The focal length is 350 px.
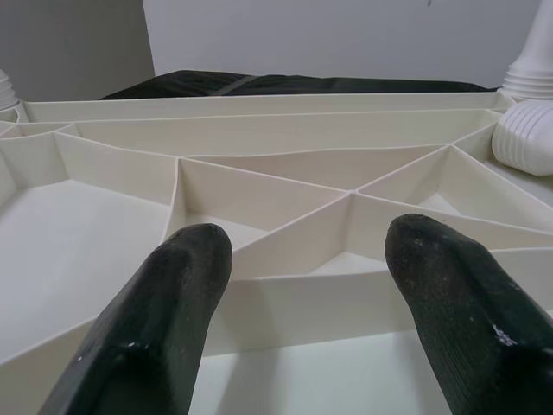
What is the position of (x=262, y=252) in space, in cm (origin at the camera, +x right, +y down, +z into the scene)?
(-0.6, 1.7, 13.5)

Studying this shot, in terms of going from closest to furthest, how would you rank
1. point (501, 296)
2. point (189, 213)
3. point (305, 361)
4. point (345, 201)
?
point (501, 296), point (305, 361), point (345, 201), point (189, 213)

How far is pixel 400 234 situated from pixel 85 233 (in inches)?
6.33

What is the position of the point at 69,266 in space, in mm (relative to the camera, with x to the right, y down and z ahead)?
(-97, 27, 163)

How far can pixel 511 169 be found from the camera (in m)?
0.252

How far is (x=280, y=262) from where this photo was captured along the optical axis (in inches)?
5.74

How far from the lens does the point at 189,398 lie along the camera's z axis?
0.239 feet

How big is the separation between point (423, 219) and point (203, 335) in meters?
0.063

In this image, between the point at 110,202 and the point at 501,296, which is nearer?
the point at 501,296

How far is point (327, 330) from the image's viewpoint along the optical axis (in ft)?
0.423

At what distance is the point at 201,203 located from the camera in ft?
0.630

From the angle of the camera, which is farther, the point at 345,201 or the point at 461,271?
the point at 345,201

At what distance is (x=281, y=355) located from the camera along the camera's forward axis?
12.3 centimetres

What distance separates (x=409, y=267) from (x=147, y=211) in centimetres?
15.6

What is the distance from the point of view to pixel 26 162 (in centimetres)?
21.6

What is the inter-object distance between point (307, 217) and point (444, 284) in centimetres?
7.8

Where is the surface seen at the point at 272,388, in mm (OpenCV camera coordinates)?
(-2, 58, 113)

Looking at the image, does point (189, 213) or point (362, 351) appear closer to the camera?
point (362, 351)

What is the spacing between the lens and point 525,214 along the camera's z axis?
0.536 ft

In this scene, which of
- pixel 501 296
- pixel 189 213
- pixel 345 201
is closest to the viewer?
pixel 501 296

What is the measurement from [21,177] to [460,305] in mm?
251

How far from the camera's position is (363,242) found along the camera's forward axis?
0.167 m

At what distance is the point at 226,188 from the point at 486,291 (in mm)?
138
